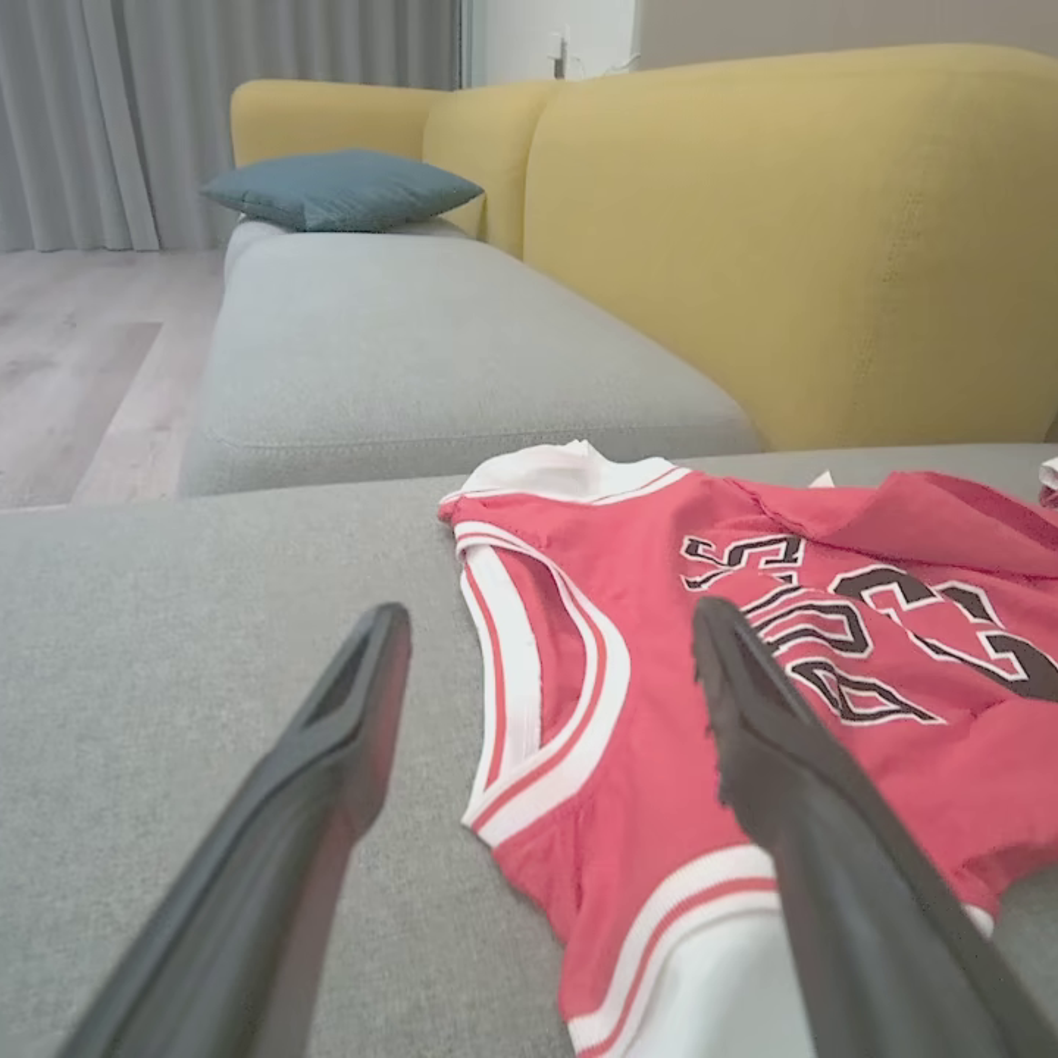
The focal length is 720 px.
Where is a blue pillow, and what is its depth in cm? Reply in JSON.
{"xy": [341, 188], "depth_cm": 152.8}
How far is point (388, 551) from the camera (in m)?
0.365
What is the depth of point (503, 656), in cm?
28.5
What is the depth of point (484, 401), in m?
0.661
